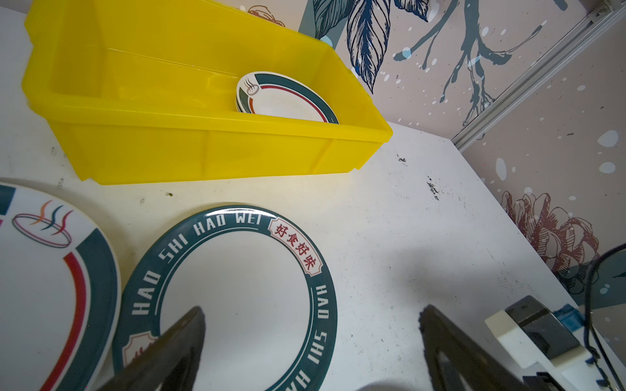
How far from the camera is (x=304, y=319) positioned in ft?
0.72

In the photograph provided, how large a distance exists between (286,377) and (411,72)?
608mm

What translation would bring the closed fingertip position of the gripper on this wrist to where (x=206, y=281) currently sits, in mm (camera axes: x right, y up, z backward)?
(-94, -26, -105)

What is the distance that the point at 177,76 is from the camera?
33.4 cm

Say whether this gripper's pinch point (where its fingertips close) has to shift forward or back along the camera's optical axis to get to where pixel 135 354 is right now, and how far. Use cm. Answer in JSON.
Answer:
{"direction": "forward", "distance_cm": 5.5}

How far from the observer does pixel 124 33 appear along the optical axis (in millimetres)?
296

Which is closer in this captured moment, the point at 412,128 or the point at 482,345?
the point at 482,345

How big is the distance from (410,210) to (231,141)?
1.114 feet

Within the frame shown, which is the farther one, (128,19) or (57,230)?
(128,19)

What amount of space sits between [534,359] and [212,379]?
0.25 meters

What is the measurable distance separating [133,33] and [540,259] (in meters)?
0.90

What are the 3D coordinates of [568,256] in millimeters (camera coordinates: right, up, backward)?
(633, -153, -541)

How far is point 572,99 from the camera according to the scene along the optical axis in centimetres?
54.9

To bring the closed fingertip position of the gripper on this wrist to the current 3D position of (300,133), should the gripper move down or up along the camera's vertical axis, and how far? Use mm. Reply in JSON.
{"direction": "up", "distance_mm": 110}

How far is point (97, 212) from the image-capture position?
0.20 m

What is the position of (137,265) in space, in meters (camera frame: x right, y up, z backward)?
(-0.137, -0.055, -0.174)

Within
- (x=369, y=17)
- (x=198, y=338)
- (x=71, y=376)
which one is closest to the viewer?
(x=198, y=338)

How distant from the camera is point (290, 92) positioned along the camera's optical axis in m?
0.41

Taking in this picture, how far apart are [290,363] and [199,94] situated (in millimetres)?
347

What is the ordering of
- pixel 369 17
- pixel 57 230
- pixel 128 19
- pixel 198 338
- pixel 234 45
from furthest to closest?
pixel 369 17 → pixel 234 45 → pixel 128 19 → pixel 57 230 → pixel 198 338

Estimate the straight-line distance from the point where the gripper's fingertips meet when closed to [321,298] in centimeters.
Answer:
14.7

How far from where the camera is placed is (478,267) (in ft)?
1.33

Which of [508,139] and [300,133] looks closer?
[300,133]

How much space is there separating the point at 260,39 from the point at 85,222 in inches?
13.41

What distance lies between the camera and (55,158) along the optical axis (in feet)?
0.68

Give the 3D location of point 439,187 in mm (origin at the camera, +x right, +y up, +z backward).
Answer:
(300, 7, -517)

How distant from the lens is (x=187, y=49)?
1.112 ft
